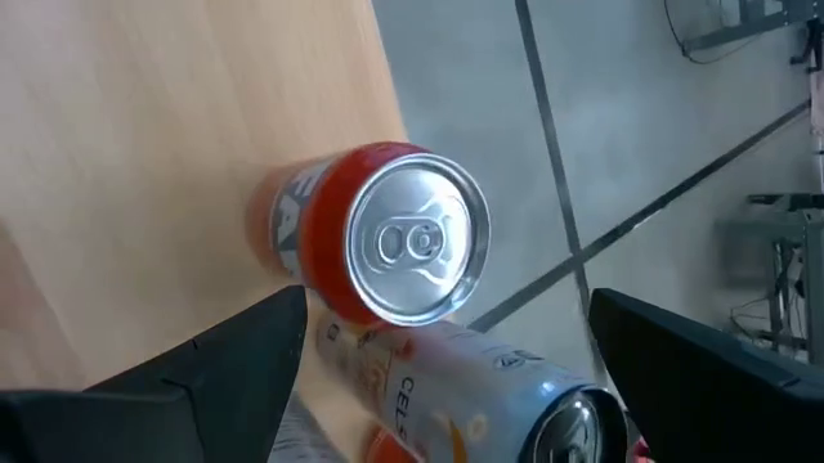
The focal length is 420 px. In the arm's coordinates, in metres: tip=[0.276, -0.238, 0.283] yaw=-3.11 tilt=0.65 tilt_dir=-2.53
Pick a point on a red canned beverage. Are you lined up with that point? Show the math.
Red canned beverage: pixel (367, 219)
Spot straight below the gripper: (413, 290)
Offset right in the image ~ -0.016 m
Offset up in the image ~ 0.022 m
Image right, in the arm's axes = (cos(yaw), sin(yaw)) = (cos(-3.11), sin(-3.11)) = (-1.000, -0.032)
Image up, in the arm's axes = (-sin(yaw), cos(yaw)) = (0.032, -1.000)
Move = offset right * image right + offset up * image up = -0.016 * (-1.000, -0.032) + 0.022 * (0.032, -1.000) = (0.017, -0.021) m
Goal = tip + move = (0.276, -0.238) + (0.017, -0.021) = (0.293, -0.259) m
Distance to move = sqrt(0.017**2 + (-0.021)**2) = 0.027 m
Lined up (within 0.02 m)? 0.027 >= 0.02, so no
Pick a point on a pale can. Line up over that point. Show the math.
Pale can: pixel (473, 400)
Spot straight below the gripper: (413, 290)
Offset right in the image ~ 0.018 m
Offset up in the image ~ -0.036 m
Image right, in the arm's axes = (cos(yaw), sin(yaw)) = (cos(-3.11), sin(-3.11)) = (-1.000, -0.032)
Image up, in the arm's axes = (-sin(yaw), cos(yaw)) = (0.032, -1.000)
Move = offset right * image right + offset up * image up = 0.018 * (-1.000, -0.032) + (-0.036) * (0.032, -1.000) = (-0.019, 0.035) m
Goal = tip + move = (0.276, -0.238) + (-0.019, 0.035) = (0.257, -0.203) m
Distance to move = sqrt((-0.019)**2 + 0.035**2) = 0.040 m
Lined up before moving (within 0.02 m)? 0.040 >= 0.02, so no
